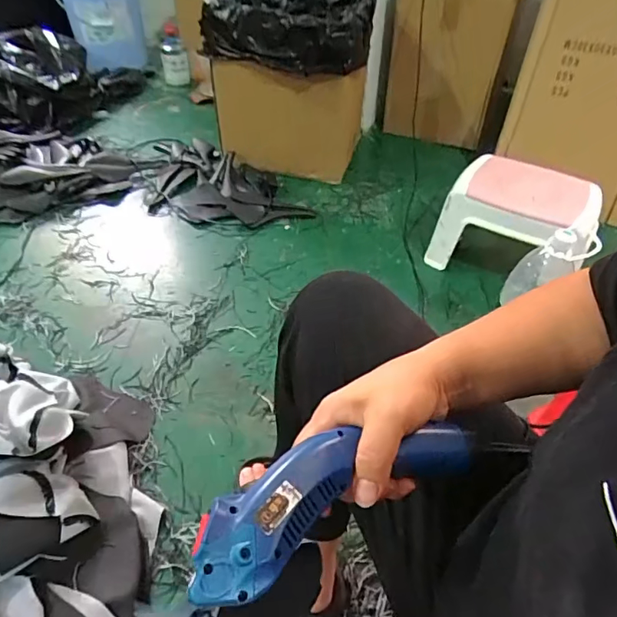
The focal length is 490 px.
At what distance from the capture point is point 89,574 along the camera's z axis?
691 millimetres

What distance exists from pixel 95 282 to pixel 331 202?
2.069 ft

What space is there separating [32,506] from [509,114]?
4.365 ft

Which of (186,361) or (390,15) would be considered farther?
(390,15)

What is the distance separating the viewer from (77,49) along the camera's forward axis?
163.9 cm

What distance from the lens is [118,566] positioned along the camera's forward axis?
68.0 cm

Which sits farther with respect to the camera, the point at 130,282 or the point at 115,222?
the point at 115,222

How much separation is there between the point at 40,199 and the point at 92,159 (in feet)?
0.617

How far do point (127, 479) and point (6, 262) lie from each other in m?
0.672

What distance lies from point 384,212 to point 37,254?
871 millimetres

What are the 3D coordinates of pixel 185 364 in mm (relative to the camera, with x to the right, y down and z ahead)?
(-241, 109, 959)

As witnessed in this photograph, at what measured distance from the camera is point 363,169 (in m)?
1.457

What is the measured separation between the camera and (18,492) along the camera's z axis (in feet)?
2.164

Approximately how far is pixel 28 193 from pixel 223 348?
0.715 m

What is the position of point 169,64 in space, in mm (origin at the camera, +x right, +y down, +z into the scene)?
(-474, -827, 1703)

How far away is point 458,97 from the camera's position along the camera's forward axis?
58.69 inches

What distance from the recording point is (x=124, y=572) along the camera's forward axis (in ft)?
2.205

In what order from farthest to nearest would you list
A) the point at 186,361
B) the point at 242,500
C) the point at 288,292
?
the point at 288,292
the point at 186,361
the point at 242,500

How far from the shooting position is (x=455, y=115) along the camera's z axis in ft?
4.987

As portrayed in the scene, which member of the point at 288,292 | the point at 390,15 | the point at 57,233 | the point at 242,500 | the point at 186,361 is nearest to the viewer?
the point at 242,500

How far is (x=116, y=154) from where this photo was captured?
56.06 inches

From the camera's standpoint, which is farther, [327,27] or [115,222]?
[115,222]

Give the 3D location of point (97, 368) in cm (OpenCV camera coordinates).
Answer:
(-40.9, 11.7, 94.9)
